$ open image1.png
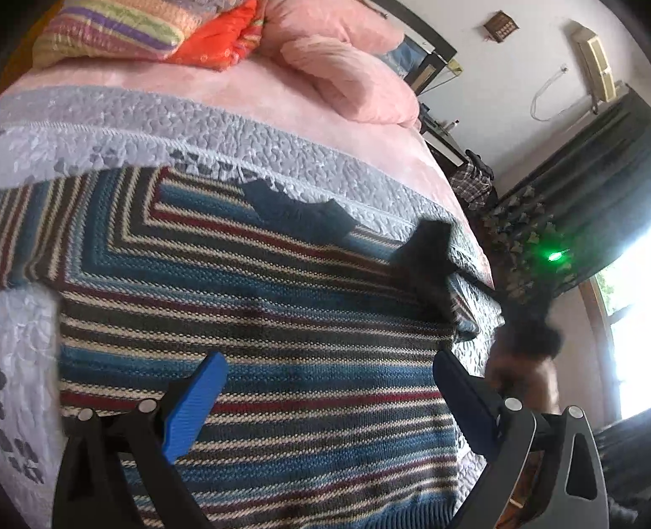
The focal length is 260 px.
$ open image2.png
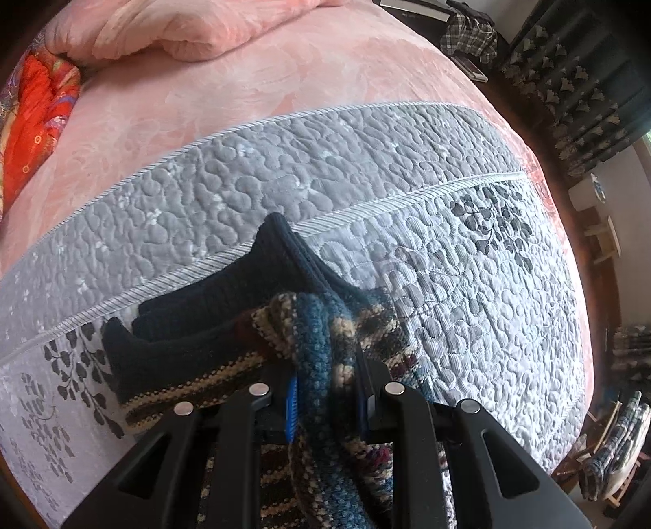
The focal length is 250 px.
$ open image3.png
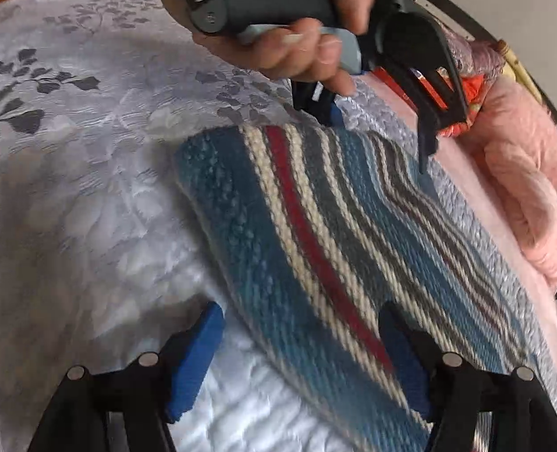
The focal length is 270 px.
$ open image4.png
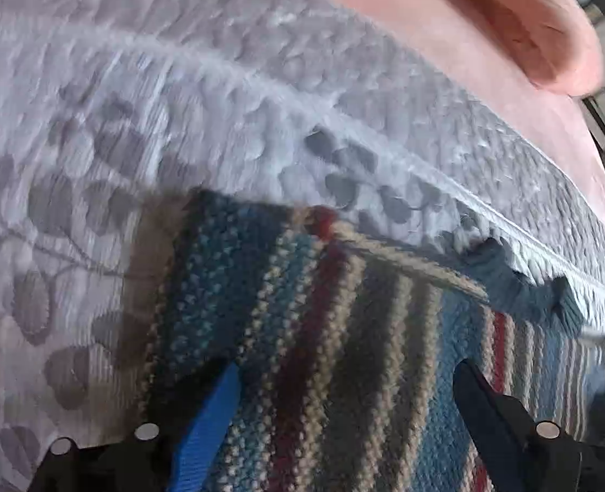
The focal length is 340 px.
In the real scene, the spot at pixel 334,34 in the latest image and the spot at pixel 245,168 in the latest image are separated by sixteen centimetres, point to point.
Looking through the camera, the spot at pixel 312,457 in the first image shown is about twenty centimetres away.
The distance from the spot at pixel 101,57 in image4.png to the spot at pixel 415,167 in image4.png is twenty-one centimetres.
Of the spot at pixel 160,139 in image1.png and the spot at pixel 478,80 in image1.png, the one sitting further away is the spot at pixel 478,80 in image1.png.
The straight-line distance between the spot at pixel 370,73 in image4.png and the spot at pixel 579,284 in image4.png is thirty-five centimetres.
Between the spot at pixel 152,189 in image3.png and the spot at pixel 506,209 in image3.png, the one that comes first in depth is the spot at pixel 152,189 in image3.png.
